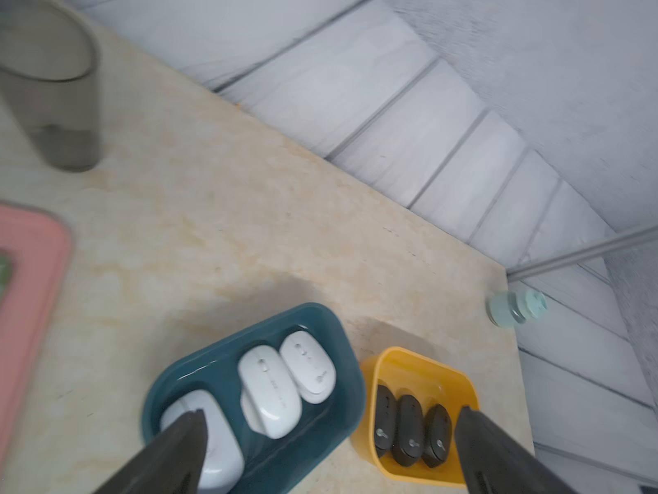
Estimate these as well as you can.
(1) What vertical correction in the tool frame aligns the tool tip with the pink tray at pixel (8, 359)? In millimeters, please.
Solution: 103 down
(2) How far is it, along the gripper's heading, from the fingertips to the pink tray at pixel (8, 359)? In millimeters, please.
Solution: 124
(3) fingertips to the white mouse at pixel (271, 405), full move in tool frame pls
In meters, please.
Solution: 0.060 to the left, 0.212 down, 0.161 forward
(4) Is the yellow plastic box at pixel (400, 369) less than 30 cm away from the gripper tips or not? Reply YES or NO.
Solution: NO
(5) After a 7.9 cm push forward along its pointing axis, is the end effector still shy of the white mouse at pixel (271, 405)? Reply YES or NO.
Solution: YES
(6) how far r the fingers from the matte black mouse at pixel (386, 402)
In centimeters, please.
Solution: 38.8
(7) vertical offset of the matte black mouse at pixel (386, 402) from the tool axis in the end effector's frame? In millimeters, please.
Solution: 296 down
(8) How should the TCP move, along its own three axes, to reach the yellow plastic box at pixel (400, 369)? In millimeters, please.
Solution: 141 to the right, 298 down, 292 forward
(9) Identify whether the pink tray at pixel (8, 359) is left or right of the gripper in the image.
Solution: left
